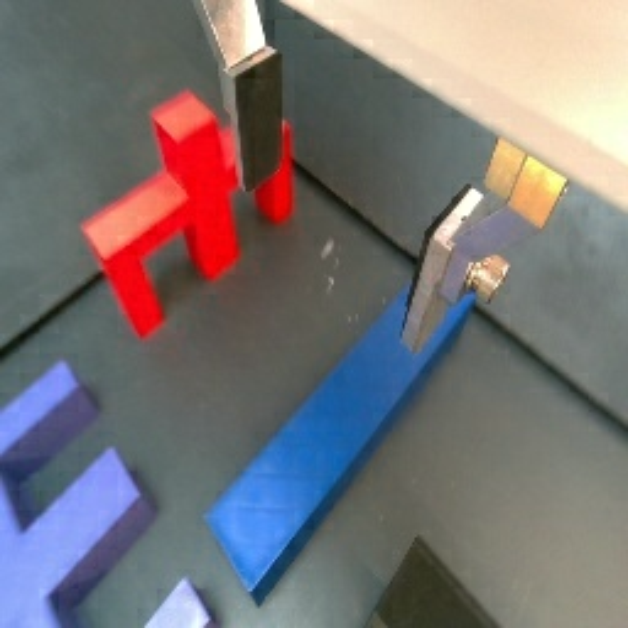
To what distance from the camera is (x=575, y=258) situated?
263 mm

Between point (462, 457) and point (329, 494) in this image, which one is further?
point (462, 457)

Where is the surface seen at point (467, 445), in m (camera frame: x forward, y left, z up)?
(0.249, -0.105, -0.063)

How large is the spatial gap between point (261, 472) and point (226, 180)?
157 millimetres

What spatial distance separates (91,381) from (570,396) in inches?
13.22

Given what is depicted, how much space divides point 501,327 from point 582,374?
55mm

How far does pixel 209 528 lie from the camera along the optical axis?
0.226 m

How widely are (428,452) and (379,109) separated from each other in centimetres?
22.0

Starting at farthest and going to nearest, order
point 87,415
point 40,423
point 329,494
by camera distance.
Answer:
point 87,415
point 40,423
point 329,494

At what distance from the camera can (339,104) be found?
357 mm

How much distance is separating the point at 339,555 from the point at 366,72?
289mm

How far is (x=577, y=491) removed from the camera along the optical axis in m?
0.234

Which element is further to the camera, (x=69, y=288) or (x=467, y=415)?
(x=69, y=288)

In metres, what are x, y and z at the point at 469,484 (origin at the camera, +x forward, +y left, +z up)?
(0.237, -0.101, -0.078)

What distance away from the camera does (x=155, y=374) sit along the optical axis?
27.4 cm

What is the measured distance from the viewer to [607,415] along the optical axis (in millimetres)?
257

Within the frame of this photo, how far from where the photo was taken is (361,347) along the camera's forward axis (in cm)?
24.0

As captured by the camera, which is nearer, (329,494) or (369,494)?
(329,494)

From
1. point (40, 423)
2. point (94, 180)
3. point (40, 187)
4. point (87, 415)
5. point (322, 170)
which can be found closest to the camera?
point (40, 423)

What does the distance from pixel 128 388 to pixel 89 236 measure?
8.2 centimetres

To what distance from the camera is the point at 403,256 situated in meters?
0.325

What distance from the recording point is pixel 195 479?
0.786ft

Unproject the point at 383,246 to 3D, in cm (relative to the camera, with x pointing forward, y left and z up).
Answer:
(33.0, -6.6, 4.5)
